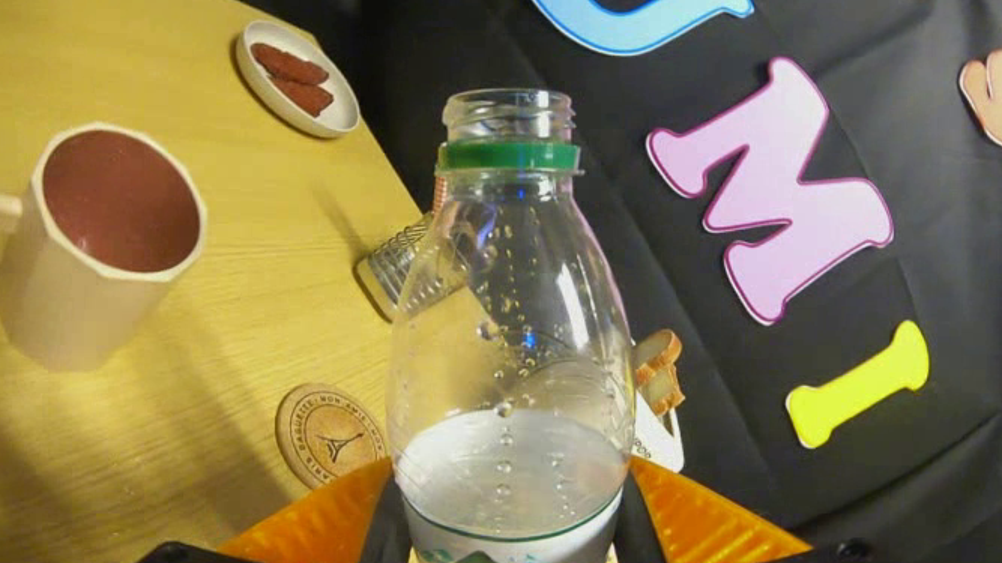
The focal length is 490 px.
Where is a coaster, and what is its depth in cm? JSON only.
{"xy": [328, 434], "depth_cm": 27.7}
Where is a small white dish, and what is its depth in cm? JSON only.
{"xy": [281, 36], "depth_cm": 58.4}
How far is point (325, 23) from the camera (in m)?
0.732
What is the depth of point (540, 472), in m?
0.097
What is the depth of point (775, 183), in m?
0.620
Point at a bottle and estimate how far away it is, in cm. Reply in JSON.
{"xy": [508, 392], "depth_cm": 9.8}
